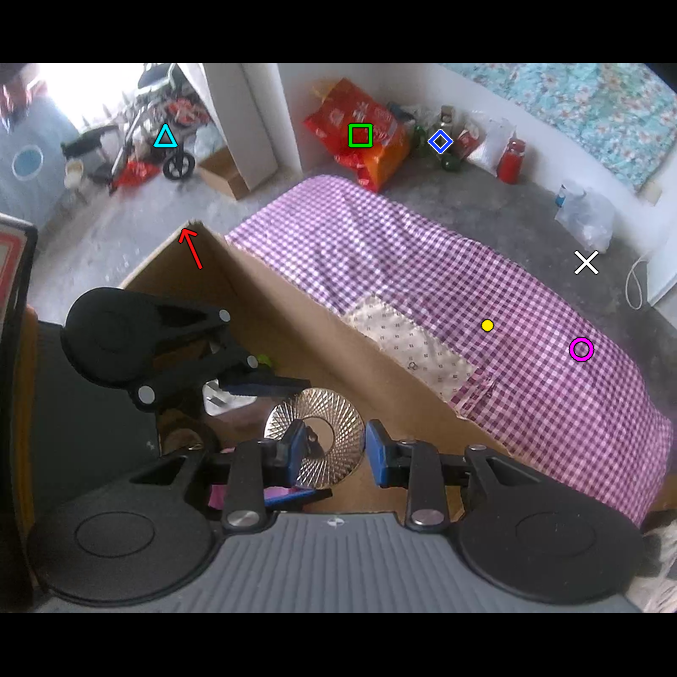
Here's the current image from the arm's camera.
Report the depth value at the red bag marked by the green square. 84.5 cm.
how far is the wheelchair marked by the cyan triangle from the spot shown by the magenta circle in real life 186.8 cm.
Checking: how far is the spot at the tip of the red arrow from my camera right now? 22.0 cm.
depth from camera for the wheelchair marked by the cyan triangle 118.7 cm.
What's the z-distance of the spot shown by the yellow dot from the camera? 25.6 cm.
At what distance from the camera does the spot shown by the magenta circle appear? 22.5 cm.
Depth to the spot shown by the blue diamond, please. 99.6 cm.
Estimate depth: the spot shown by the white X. 77.4 cm.
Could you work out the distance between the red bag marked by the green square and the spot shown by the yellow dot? 89.5 cm.
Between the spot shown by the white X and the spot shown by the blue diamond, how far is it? 72.4 cm.
